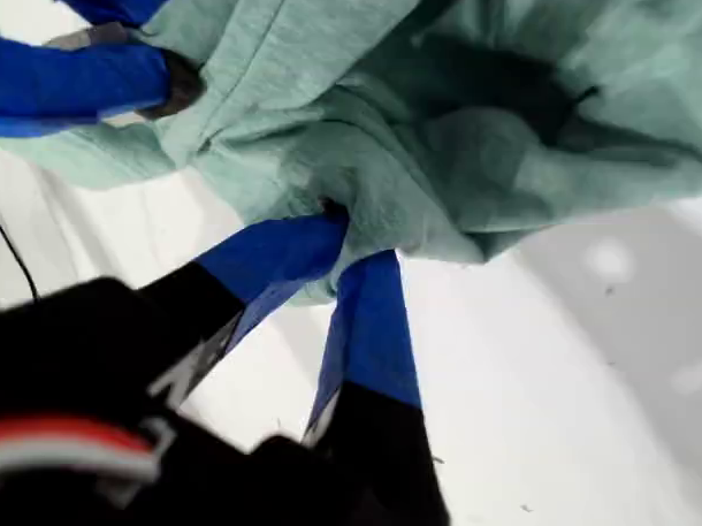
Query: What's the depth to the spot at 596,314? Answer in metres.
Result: 0.212 m, roughly.
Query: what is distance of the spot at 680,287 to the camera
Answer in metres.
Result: I'd estimate 0.191 m.
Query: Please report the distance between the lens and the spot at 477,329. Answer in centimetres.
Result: It's roughly 24.6 cm from the lens.
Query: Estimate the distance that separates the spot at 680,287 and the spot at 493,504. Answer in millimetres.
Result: Close to 146 mm.
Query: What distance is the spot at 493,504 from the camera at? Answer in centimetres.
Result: The camera is 27.8 cm from the spot at 493,504.
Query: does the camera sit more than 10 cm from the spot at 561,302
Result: Yes.
